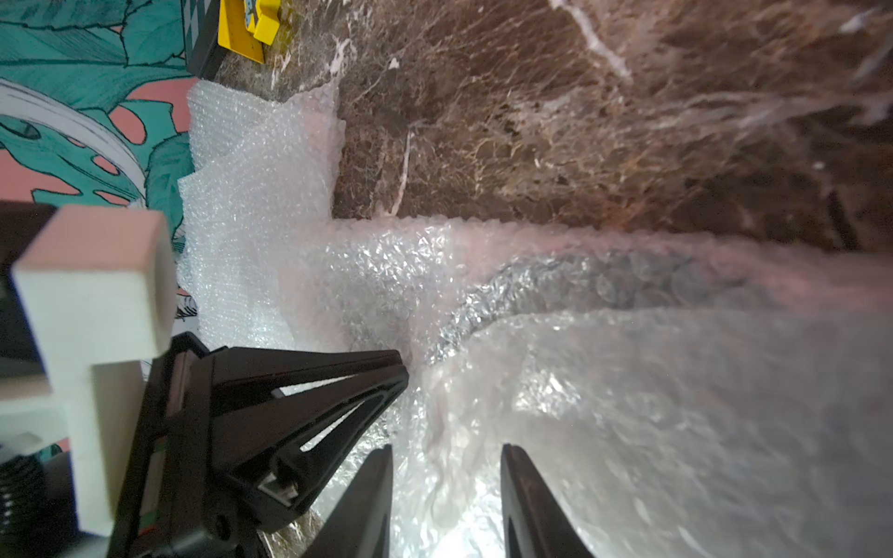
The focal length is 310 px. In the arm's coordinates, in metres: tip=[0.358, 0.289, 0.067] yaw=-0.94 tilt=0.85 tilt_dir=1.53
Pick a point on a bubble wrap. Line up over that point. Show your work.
Bubble wrap: pixel (680, 367)
Spot straight below the gripper: (515, 422)
Error right in the image ~ 0.053 m
Error up in the image ~ 0.029 m
Image right, in the arm's axes = (cos(yaw), sin(yaw)) = (cos(-0.94), sin(-0.94)) = (0.590, -0.808)
Image up, in the arm's axes = (-sin(yaw), cos(yaw)) = (0.808, 0.590)
Move = error right * image right + error up * image up = 0.053 * (0.590, -0.808) + 0.029 * (0.808, 0.590) = (0.055, -0.026) m
Goal = tip + move = (0.358, 0.289) + (0.055, -0.026) = (0.413, 0.263) m
Distance to move = sqrt(0.055**2 + (-0.026)**2) = 0.061 m
Lined up before the move (within 0.02 m)? 0.061 >= 0.02, so no
